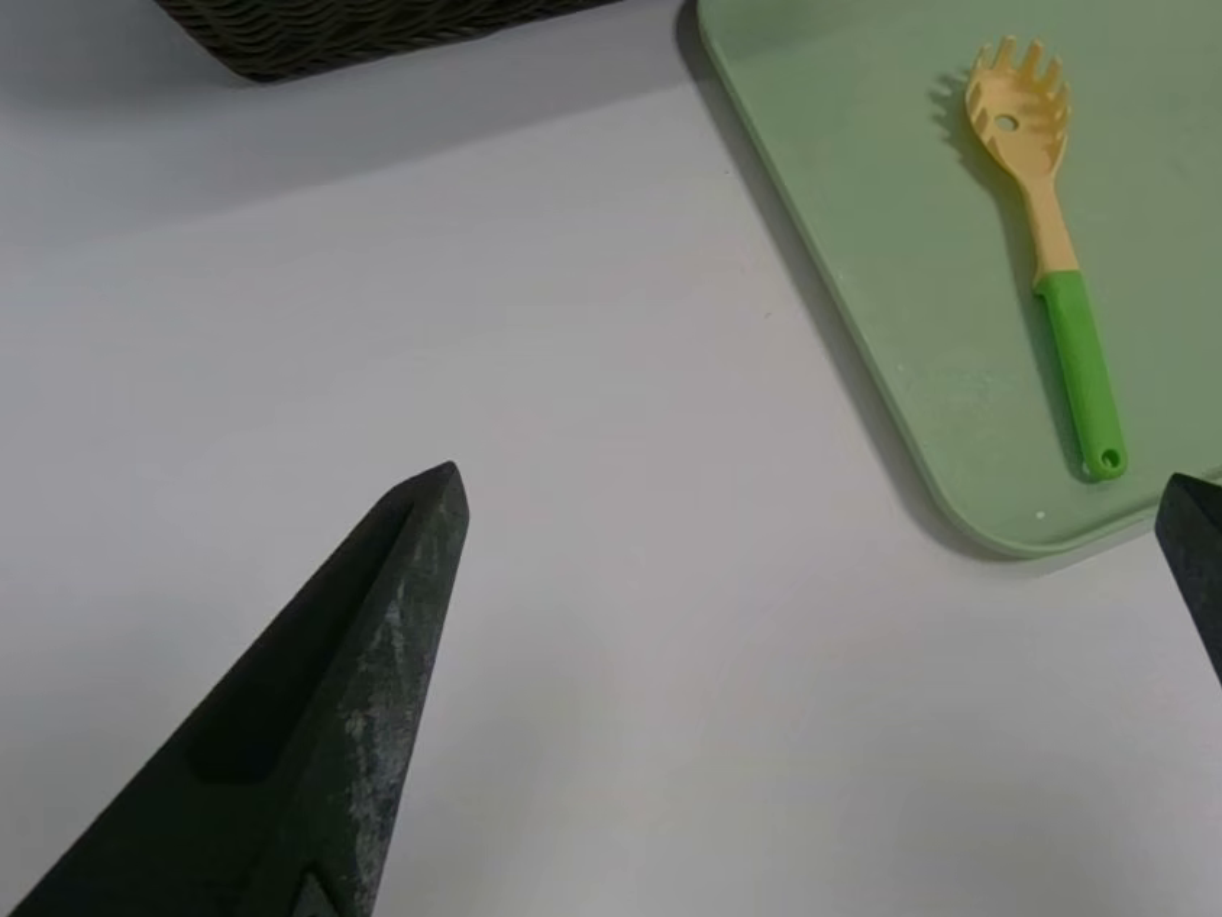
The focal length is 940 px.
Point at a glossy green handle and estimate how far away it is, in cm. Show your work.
Location: (1063, 284)
Edges: (1056, 272), (1109, 479)
Apparent size = sqrt((1109 - 1056)^2 + (479 - 272)^2) = 214 px
Physical size: about 7.6 cm
Distance from the camera = focal length * physical size / apparent size = 940 * 7.6 / 214 = 33.4 cm
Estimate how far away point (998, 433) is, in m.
0.32
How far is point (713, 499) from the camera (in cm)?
30.5
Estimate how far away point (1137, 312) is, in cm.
34.0
